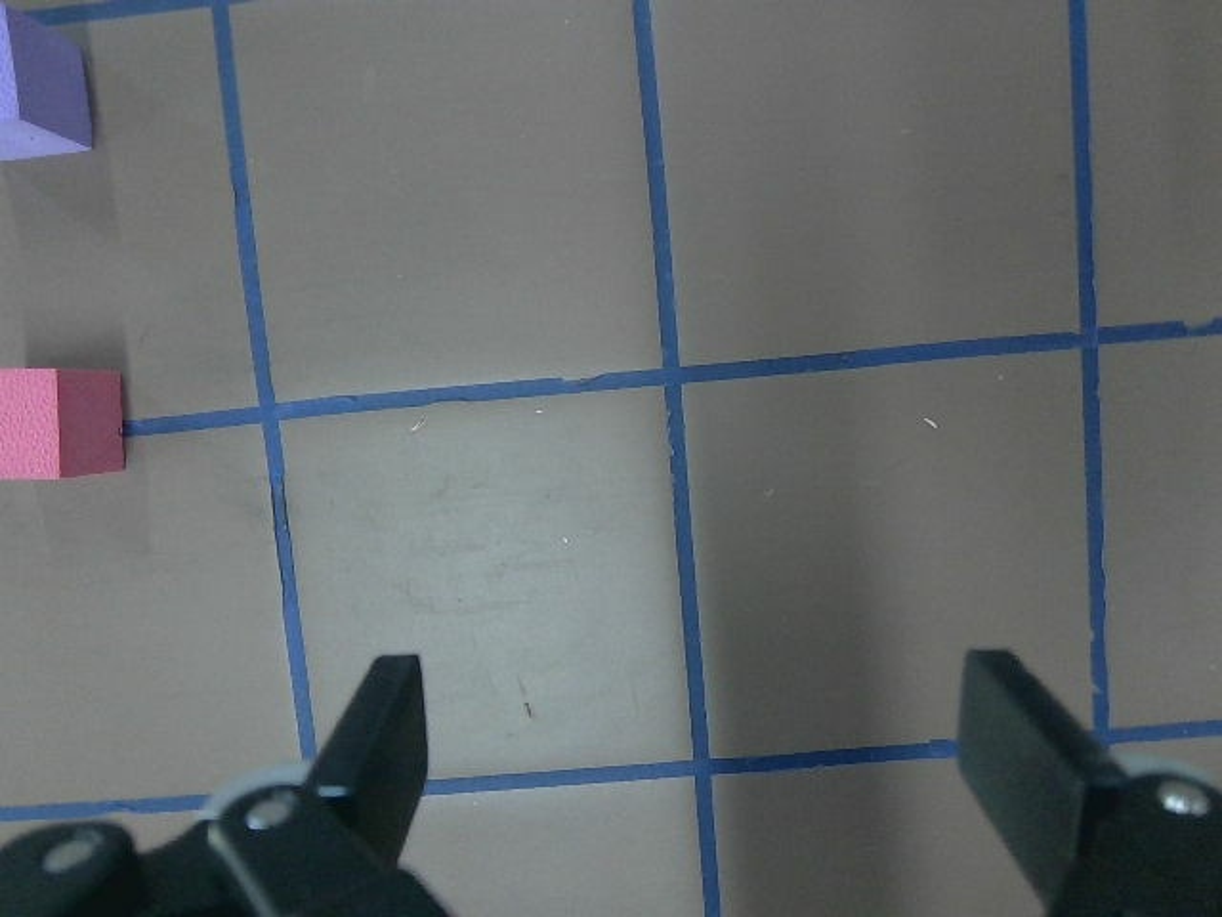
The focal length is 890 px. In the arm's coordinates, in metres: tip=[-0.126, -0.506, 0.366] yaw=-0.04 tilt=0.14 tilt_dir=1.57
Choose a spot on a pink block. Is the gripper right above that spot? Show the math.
Pink block: pixel (62, 415)
Where the gripper would land: (665, 477)
Error right in the image: about -0.322 m
Error up in the image: about 0.042 m
Image right, in the arm's axes = (cos(yaw), sin(yaw)) = (cos(-0.04), sin(-0.04)) = (0.999, -0.040)
Image up, in the arm's axes = (-sin(yaw), cos(yaw)) = (0.040, 0.999)
Move = error right * image right + error up * image up = -0.322 * (0.999, -0.040) + 0.042 * (0.040, 0.999) = (-0.320, 0.055) m
Target = tip + move = (-0.126, -0.506) + (-0.320, 0.055) = (-0.446, -0.451) m
Length of the move = sqrt((-0.320)^2 + 0.055^2) = 0.325 m
Lined up (within 0.02 m)? 0.325 >= 0.02, so no
